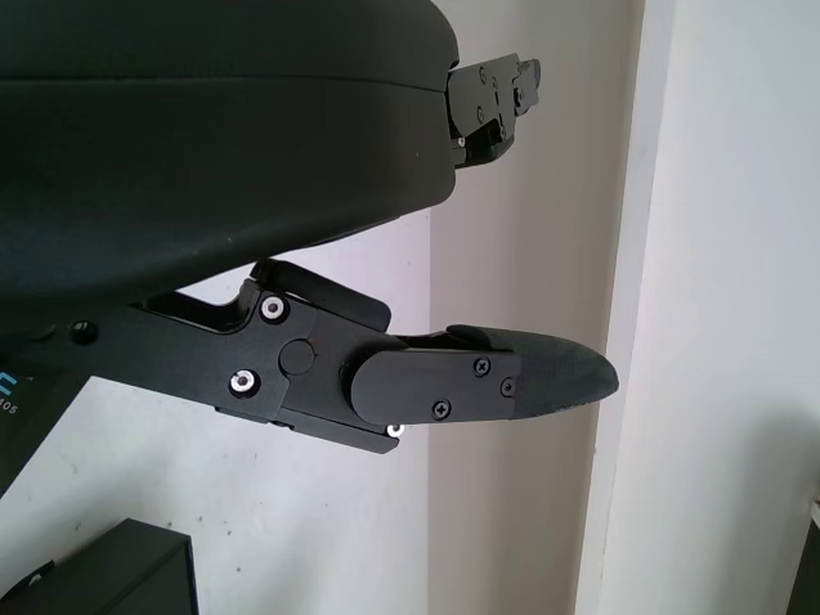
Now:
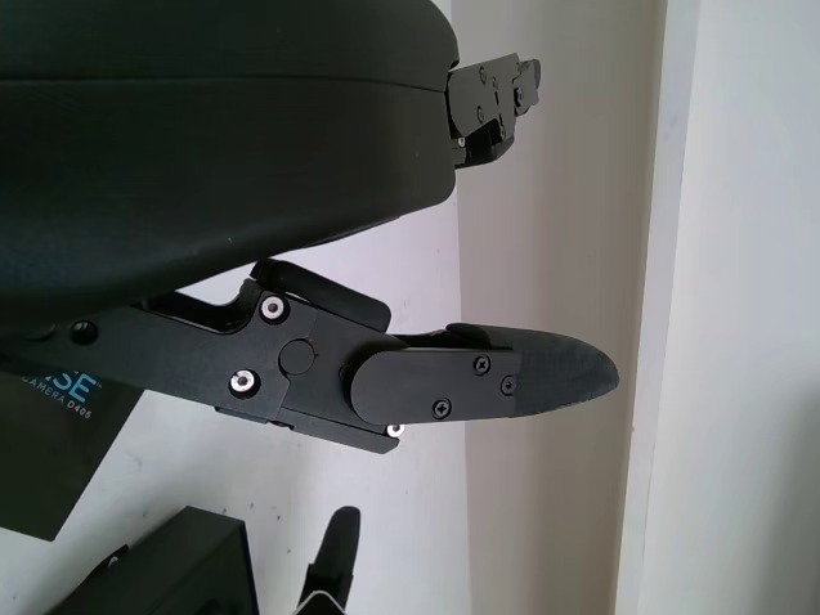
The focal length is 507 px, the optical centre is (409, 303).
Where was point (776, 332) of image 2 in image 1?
[736, 355]
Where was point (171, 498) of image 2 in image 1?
[109, 509]
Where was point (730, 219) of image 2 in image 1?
[695, 242]
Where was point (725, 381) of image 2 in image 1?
[686, 402]
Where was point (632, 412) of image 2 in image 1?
[596, 431]
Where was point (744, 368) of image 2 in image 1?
[705, 390]
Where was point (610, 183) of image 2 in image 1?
[581, 202]
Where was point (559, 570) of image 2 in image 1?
[518, 593]
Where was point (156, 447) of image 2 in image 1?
[95, 451]
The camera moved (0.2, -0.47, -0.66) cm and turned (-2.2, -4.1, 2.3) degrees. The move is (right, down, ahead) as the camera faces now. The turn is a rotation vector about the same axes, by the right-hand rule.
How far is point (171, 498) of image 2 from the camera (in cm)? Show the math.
Match in image 1: (109, 509)
Lens distortion: small
Without the rotation = (109, 509) rotated by (2.2, 4.1, -2.3) degrees = (168, 490)
Shift in y = 490 - 498 = -8 px, too small to triangulate
Depth ~ 15.1 cm
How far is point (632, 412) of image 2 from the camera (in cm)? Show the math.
Match in image 1: (596, 431)
Lens distortion: small
Without the rotation = (596, 431) rotated by (2.2, 4.1, -2.3) degrees = (641, 406)
Shift in x = 641 - 632 = 9 px, too small to triangulate
Depth ~ 28.7 cm
